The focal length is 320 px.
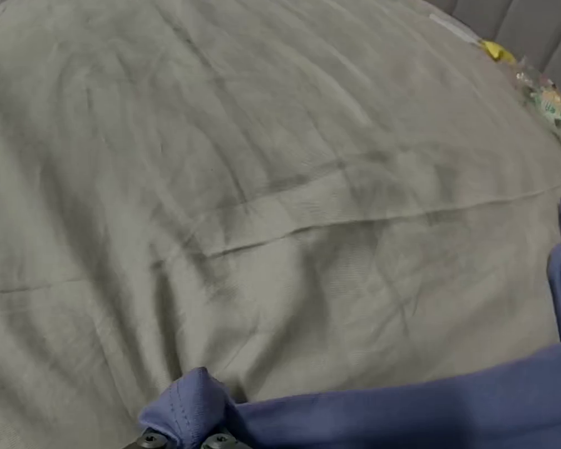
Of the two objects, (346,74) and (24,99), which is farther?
(346,74)

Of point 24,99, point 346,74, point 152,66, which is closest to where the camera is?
point 24,99

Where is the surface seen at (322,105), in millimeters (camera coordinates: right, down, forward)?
(29, -76, 198)

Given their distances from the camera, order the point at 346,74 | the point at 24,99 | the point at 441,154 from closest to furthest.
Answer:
the point at 24,99
the point at 441,154
the point at 346,74

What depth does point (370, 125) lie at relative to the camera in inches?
7.85

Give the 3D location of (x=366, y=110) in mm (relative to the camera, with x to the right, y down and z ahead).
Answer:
(61, -78, 210)

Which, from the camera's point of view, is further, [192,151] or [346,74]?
[346,74]

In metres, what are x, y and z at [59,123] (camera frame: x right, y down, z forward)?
(-0.121, -0.065, 0.148)

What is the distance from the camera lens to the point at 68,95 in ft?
0.50

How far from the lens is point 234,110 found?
6.80 inches

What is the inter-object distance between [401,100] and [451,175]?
0.264 feet

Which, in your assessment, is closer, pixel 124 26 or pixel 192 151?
pixel 192 151

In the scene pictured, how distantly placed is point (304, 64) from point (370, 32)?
0.19 m

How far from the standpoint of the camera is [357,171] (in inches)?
6.73

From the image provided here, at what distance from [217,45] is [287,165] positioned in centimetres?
13.1

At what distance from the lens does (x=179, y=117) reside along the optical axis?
0.17m

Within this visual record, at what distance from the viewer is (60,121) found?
148 mm

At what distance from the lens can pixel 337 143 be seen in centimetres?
17.6

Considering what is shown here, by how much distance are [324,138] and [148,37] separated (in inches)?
6.53

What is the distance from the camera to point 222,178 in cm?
16.4

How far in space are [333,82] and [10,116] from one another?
0.719 feet

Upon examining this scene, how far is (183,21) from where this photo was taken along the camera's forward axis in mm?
249

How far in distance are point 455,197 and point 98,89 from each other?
225 millimetres
